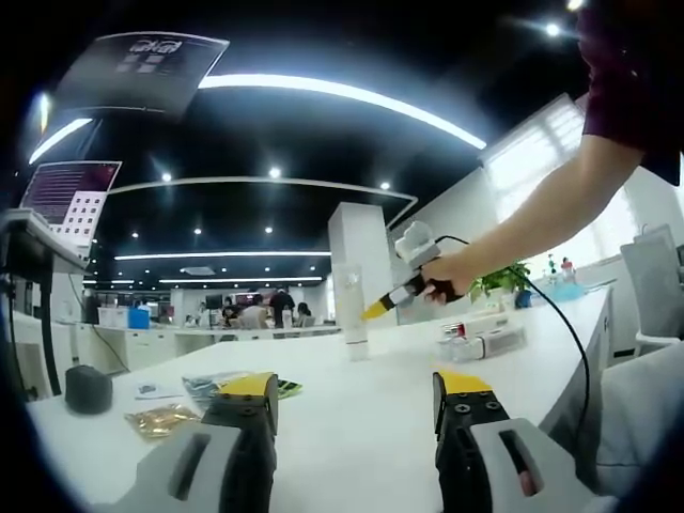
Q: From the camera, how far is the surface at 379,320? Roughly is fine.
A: around 302 cm
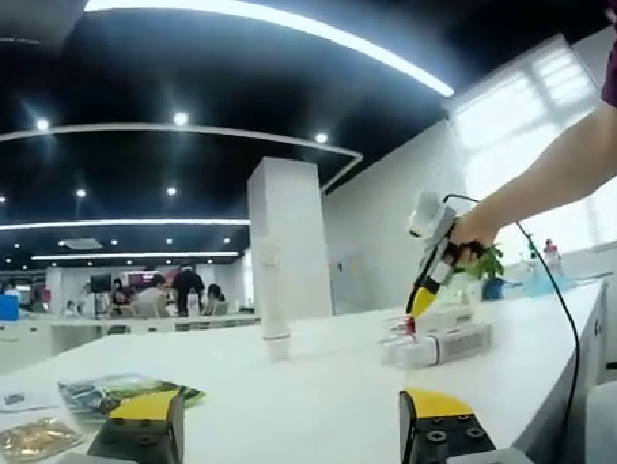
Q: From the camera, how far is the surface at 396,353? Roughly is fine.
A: around 28 cm
